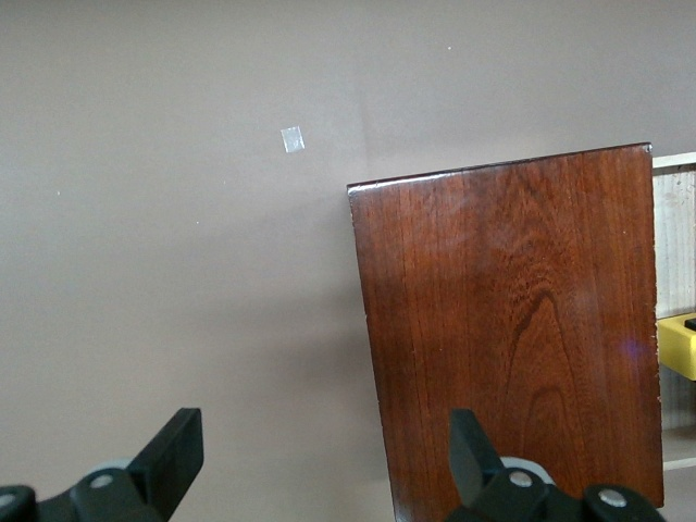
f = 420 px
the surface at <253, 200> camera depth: 54.5 cm
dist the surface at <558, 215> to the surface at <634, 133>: 30.4 cm
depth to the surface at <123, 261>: 55.3 cm
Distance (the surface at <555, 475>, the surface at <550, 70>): 46.7 cm
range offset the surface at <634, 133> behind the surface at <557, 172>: 19.8 cm
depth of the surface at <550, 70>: 52.7 cm
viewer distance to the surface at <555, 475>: 38.6 cm
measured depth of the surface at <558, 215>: 34.8 cm
